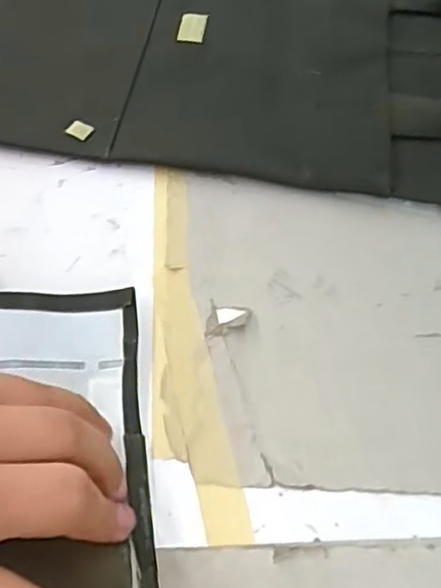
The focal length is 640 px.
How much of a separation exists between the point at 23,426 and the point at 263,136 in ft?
0.660

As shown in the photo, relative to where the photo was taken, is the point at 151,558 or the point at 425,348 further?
the point at 425,348

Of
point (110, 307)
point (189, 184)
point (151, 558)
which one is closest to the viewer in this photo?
point (151, 558)

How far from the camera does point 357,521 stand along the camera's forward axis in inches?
10.33

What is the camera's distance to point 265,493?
0.867 feet

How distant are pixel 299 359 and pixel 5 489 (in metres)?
0.138

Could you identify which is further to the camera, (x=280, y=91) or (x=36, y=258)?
(x=280, y=91)

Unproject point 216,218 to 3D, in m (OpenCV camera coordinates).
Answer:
(-0.003, -0.039, 0.325)

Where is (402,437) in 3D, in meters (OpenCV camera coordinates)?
(0.071, 0.055, 0.279)

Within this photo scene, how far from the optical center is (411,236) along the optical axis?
325 mm

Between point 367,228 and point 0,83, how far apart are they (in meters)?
0.221

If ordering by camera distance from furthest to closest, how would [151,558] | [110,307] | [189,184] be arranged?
[189,184] → [110,307] → [151,558]

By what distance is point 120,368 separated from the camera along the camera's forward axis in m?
0.278

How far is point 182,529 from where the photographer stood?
25.5 cm

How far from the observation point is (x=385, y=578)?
0.253m

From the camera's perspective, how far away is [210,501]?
262mm

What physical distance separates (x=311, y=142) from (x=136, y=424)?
0.567 ft

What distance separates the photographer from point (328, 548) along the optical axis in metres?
0.256

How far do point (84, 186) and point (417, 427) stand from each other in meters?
0.191

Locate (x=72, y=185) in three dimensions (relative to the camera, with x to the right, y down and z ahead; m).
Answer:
(-0.079, -0.058, 0.331)

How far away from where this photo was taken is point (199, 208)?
1.075ft
